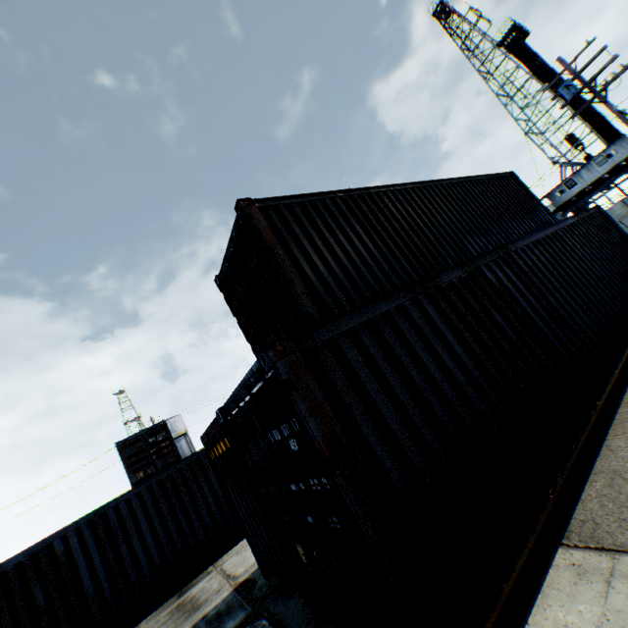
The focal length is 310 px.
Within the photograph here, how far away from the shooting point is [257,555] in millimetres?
6145

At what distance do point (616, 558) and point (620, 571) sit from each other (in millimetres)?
136

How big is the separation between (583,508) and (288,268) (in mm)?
4717

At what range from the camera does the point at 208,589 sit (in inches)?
290

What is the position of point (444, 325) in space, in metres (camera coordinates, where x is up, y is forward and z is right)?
(-0.14, 4.02, 1.66)

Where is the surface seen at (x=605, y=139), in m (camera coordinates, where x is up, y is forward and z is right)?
(17.61, 31.75, 29.52)

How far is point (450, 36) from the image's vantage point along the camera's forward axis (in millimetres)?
39219

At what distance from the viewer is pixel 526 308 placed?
507 centimetres

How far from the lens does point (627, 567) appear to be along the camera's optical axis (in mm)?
2504

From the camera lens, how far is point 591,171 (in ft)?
96.8

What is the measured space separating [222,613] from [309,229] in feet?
24.1

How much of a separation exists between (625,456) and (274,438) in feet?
13.4

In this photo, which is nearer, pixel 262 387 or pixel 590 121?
pixel 262 387

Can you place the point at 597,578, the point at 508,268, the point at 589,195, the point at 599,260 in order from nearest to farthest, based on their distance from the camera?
the point at 597,578 → the point at 508,268 → the point at 599,260 → the point at 589,195

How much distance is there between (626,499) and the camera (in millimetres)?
3096

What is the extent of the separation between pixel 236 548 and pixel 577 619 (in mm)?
9202

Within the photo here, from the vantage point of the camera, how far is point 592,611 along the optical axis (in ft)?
7.73

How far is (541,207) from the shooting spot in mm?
11984

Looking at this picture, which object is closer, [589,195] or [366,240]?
[366,240]

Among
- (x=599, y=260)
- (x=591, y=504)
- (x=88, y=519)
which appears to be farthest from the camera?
(x=88, y=519)

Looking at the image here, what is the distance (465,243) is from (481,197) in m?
3.01

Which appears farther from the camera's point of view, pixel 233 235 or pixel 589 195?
pixel 589 195

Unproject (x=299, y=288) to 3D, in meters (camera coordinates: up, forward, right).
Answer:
(0.41, 5.14, -0.23)
